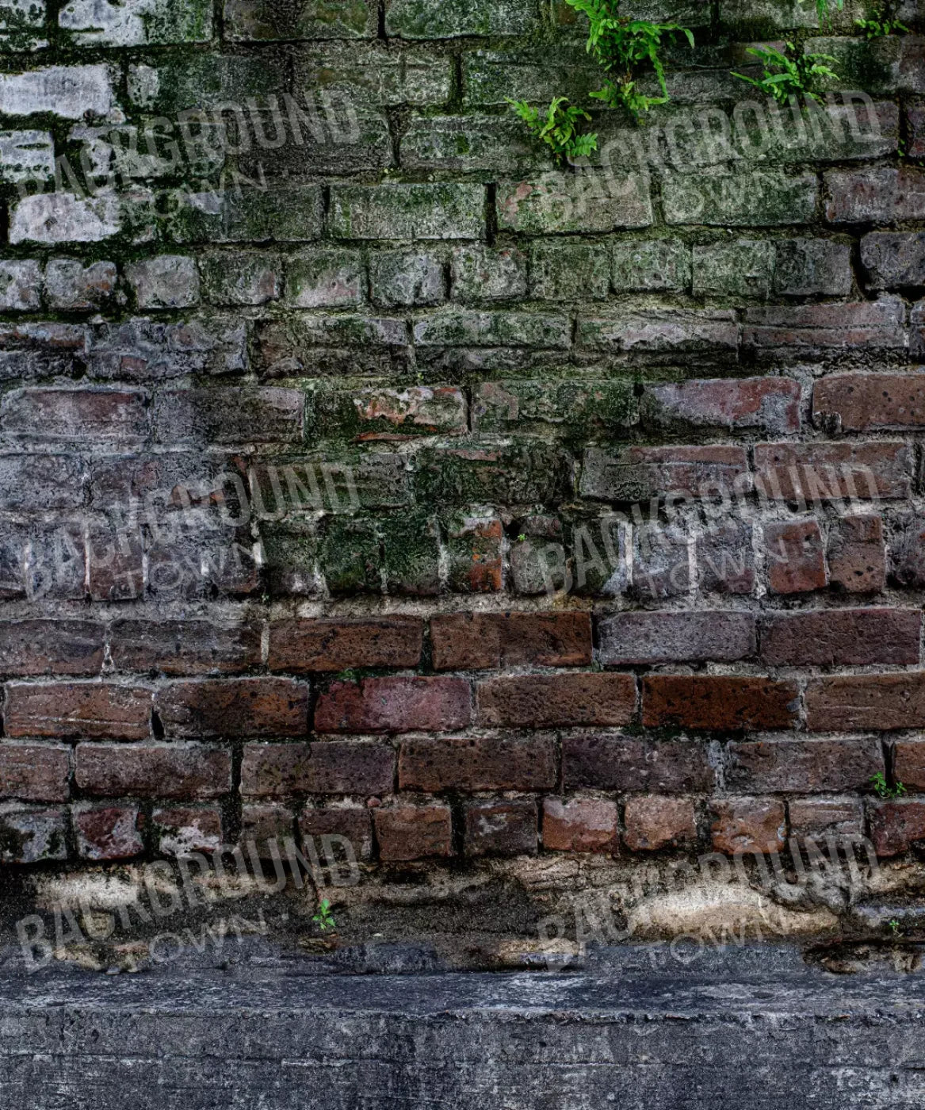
The length of the stained brick located at <718, 702> is about 0.20 meters.
The length of the fern plant located at <789, 72> is about 0.14 meters.
The estimate for the length of the red brick located at <663, 473> is 0.22 meters.
